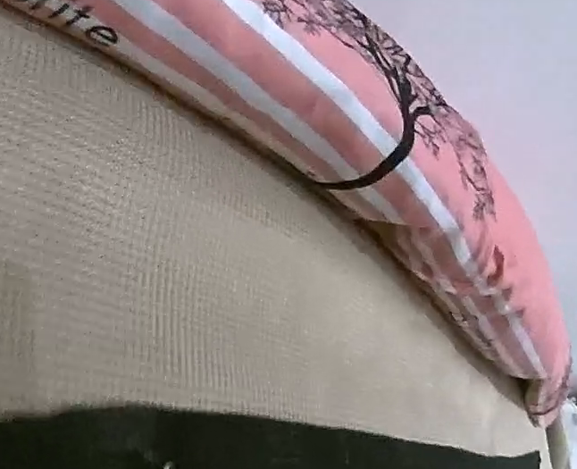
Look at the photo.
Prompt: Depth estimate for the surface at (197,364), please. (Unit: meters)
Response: around 0.168 m

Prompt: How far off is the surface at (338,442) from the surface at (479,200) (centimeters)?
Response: around 16.6 cm

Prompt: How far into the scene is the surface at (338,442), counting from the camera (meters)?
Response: around 0.217 m

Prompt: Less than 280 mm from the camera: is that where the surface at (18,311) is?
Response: yes

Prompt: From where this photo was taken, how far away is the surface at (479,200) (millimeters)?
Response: around 308 mm

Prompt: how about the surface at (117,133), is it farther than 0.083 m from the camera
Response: yes

